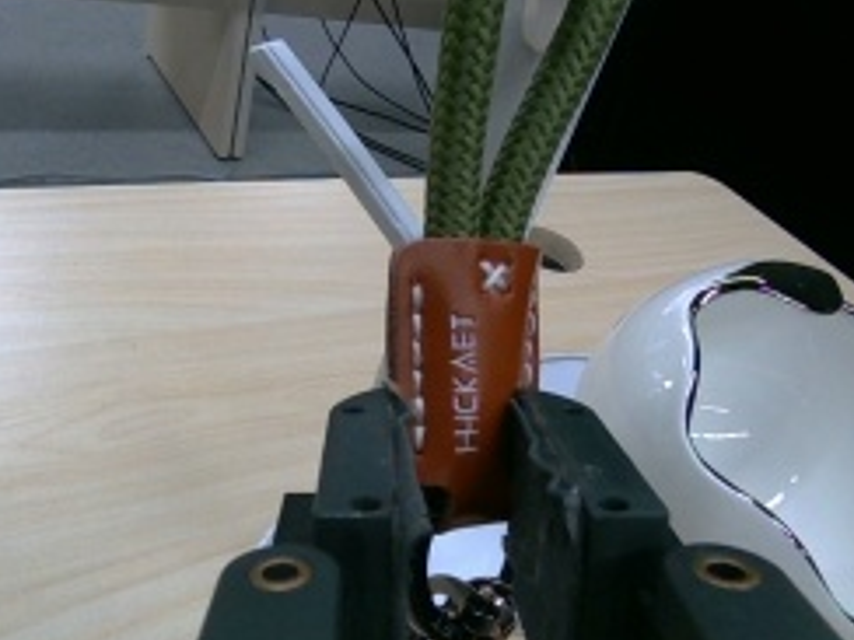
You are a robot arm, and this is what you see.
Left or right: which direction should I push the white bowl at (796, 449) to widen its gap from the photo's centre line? Right.
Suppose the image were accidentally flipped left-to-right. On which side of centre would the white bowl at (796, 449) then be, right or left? Left.
